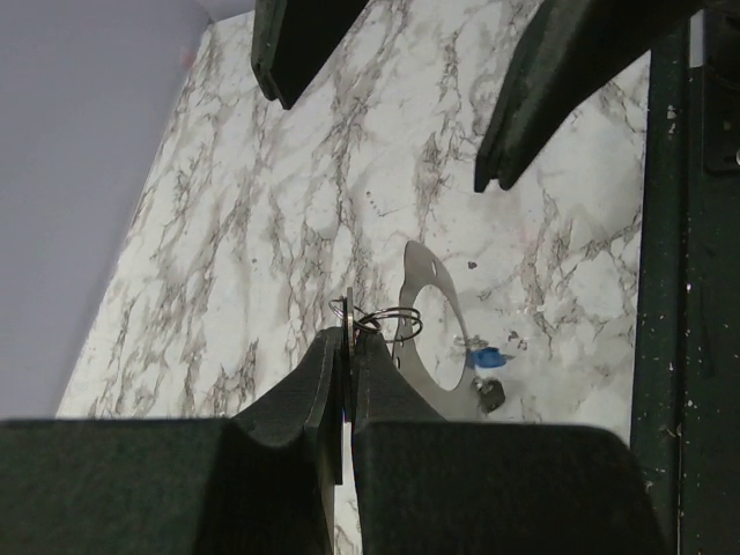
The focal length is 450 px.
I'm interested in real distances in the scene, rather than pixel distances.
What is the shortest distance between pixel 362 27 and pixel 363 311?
0.41 metres

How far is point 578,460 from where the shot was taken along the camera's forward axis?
0.104ft

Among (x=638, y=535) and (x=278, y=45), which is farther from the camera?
(x=278, y=45)

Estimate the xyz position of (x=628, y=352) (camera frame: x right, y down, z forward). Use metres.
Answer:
(0.198, 0.054, 0.349)

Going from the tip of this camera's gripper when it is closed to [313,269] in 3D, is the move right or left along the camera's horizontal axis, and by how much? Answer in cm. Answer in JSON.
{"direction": "left", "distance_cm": 6.1}

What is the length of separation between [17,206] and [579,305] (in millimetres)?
692

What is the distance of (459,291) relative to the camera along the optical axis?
42.8cm

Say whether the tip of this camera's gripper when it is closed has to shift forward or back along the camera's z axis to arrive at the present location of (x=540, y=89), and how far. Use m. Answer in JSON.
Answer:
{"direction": "back", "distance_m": 0.066}

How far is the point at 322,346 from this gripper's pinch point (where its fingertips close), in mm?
26

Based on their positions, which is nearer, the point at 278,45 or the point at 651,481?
the point at 278,45

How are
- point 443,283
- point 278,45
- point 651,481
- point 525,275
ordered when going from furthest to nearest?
point 443,283 > point 525,275 > point 651,481 > point 278,45

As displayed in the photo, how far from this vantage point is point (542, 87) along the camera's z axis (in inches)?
3.25

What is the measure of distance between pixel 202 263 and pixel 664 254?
524 mm

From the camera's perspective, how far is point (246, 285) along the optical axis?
0.56 meters

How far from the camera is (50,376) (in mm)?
642

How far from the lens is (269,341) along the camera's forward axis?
1.671 ft

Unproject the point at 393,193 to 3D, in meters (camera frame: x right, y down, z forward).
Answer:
(0.022, -0.099, 0.502)

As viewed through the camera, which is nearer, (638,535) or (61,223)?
(638,535)

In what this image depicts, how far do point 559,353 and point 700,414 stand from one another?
0.335 ft

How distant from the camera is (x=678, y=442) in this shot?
321 millimetres

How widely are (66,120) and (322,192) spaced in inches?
15.95

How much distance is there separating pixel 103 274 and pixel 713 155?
0.78m

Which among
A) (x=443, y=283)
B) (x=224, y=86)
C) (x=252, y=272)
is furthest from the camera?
(x=224, y=86)

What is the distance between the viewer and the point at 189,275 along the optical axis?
2.005ft

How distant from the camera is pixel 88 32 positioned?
25.94 inches

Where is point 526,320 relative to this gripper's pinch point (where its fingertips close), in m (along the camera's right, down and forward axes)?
(0.139, 0.014, 0.242)

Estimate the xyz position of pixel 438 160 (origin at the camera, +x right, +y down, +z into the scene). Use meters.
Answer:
(0.070, -0.133, 0.489)
